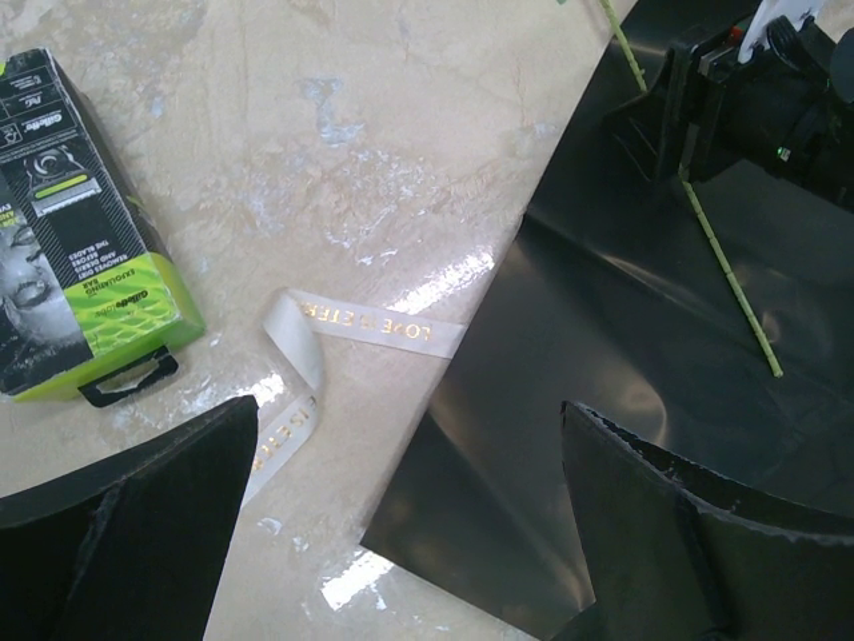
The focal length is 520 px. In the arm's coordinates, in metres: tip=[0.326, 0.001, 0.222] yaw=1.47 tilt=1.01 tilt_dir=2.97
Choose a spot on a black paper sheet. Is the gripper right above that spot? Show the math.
Black paper sheet: at (609, 313)
Spot straight below the gripper: (384, 411)
Error right in the picture ≈ 0.165 m
Error up in the picture ≈ 0.072 m
Picture right, in the arm's axes = (cos(yaw), sin(yaw)) = (cos(1.47), sin(1.47)) = (0.101, 0.995)
Picture up, in the arm's axes = (-sin(yaw), cos(yaw)) = (-0.995, 0.101)
Move = error right × picture right + error up × picture up = 0.165 × (0.101, 0.995) + 0.072 × (-0.995, 0.101) = (-0.055, 0.171) m
Target = tip + move = (0.326, 0.001) + (-0.055, 0.171) = (0.271, 0.172) m
Distance to move = √((-0.055)² + 0.171²) = 0.180 m
Lined up (within 0.02 m)? 0.180 ≥ 0.02, so no
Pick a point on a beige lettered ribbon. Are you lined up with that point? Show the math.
Beige lettered ribbon: at (300, 314)
Spot straight below the gripper: (384, 411)
Error right in the picture ≈ -0.055 m
Error up in the picture ≈ 0.061 m
Picture right, in the arm's axes = (cos(yaw), sin(yaw)) = (cos(1.47), sin(1.47)) = (0.101, 0.995)
Picture up, in the arm's axes = (-sin(yaw), cos(yaw)) = (-0.995, 0.101)
Move = error right × picture right + error up × picture up = -0.055 × (0.101, 0.995) + 0.061 × (-0.995, 0.101) = (-0.066, -0.049) m
Target = tip + move = (0.326, 0.001) + (-0.066, -0.049) = (0.260, -0.048) m
Distance to move = √((-0.066)² + (-0.049)²) = 0.082 m
Lined up (within 0.02 m)? 0.082 ≥ 0.02, so no
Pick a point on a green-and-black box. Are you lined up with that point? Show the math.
Green-and-black box: at (94, 293)
Spot straight below the gripper: (384, 411)
Error right in the picture ≈ -0.163 m
Error up in the picture ≈ 0.064 m
Picture right, in the arm's axes = (cos(yaw), sin(yaw)) = (cos(1.47), sin(1.47)) = (0.101, 0.995)
Picture up, in the arm's axes = (-sin(yaw), cos(yaw)) = (-0.995, 0.101)
Move = error right × picture right + error up × picture up = -0.163 × (0.101, 0.995) + 0.064 × (-0.995, 0.101) = (-0.080, -0.156) m
Target = tip + move = (0.326, 0.001) + (-0.080, -0.156) = (0.246, -0.155) m
Distance to move = √((-0.080)² + (-0.156)²) = 0.175 m
Lined up (within 0.02 m)? 0.175 ≥ 0.02, so no
